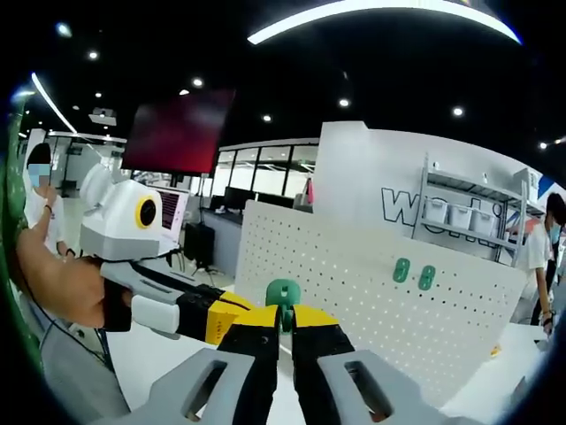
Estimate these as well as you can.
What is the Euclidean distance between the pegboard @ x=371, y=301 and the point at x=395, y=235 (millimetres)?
about 130 mm

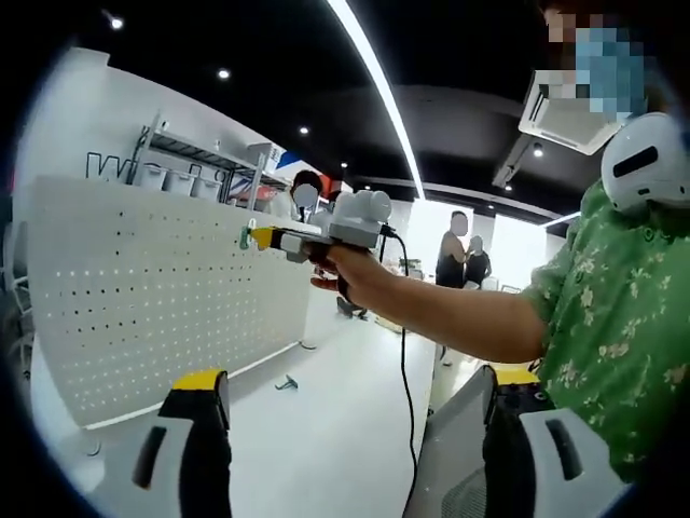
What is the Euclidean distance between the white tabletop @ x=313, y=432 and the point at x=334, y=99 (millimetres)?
about 3365 mm

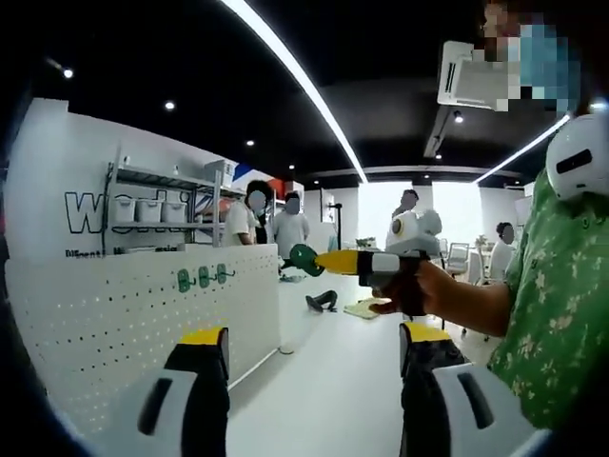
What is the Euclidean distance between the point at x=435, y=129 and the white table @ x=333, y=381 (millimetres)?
about 3924 mm

